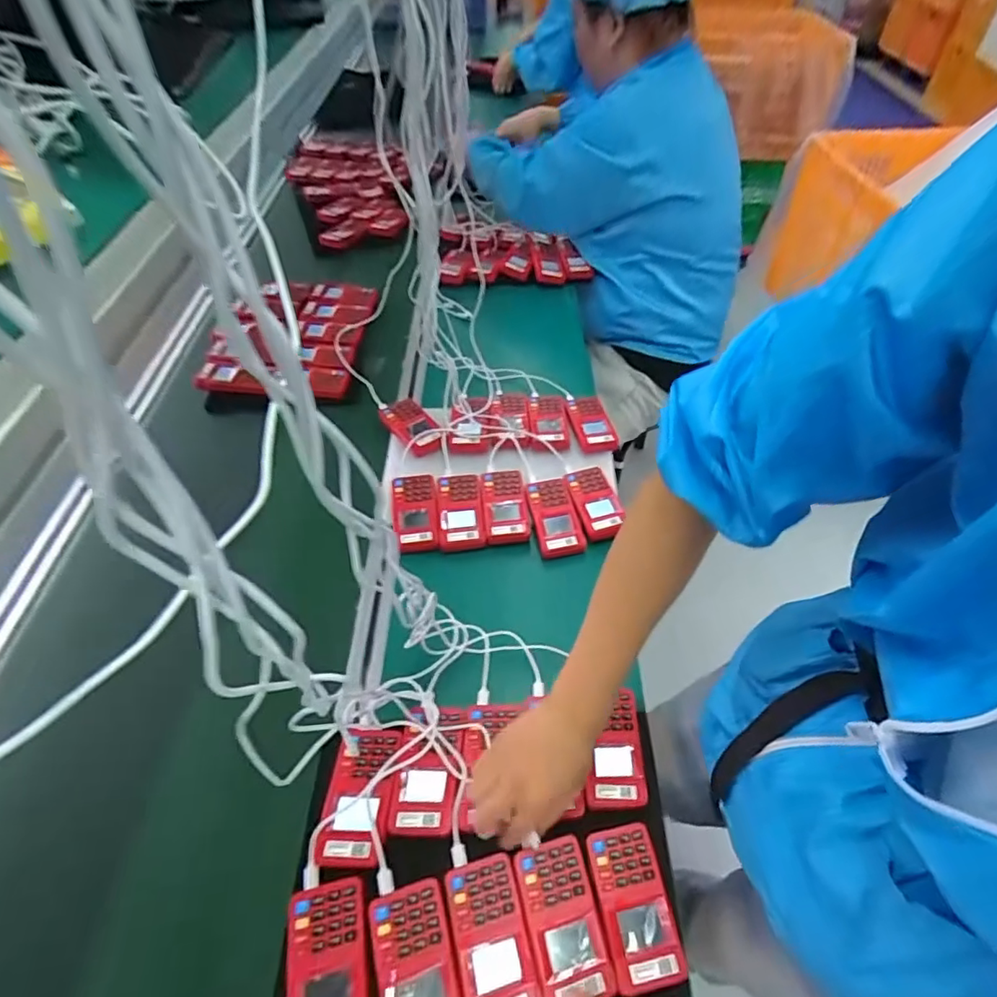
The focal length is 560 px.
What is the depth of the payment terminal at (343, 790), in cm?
54.8
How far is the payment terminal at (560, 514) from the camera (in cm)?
79.5
